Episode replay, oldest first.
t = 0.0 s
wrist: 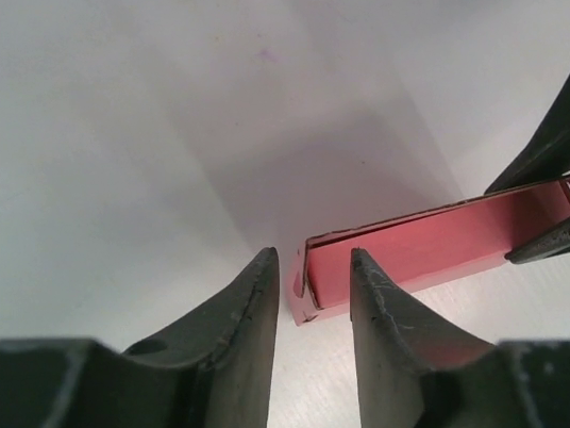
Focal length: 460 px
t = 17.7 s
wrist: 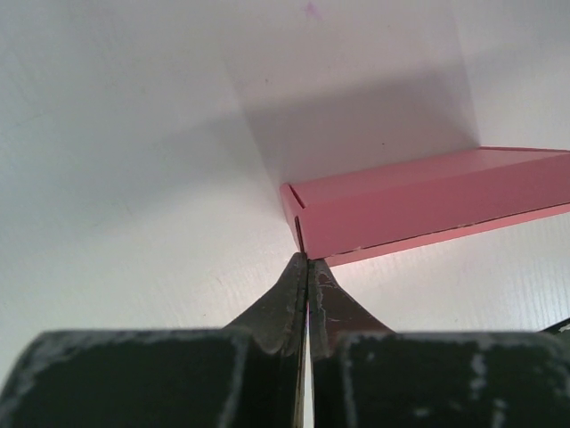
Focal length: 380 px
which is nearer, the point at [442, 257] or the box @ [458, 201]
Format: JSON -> {"answer": "box @ [458, 201]"}
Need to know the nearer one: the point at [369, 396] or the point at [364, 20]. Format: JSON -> {"answer": "point at [369, 396]"}
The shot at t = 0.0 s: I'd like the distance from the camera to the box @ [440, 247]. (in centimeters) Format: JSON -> {"answer_cm": 18.3}
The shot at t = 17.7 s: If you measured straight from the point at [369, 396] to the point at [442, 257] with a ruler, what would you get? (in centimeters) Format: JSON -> {"answer_cm": 24.0}
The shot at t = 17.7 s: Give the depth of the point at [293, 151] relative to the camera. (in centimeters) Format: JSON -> {"answer_cm": 22.2}
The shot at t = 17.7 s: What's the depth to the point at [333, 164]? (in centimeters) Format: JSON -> {"answer_cm": 22.6}
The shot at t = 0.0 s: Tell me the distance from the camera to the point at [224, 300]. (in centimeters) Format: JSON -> {"answer_cm": 10.0}
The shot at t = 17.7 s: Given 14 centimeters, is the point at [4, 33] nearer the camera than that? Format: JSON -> {"answer": false}
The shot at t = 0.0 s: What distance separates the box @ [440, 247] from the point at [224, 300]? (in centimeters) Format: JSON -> {"answer_cm": 11.3}
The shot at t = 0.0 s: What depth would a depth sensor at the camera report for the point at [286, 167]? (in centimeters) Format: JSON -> {"answer_cm": 26.0}
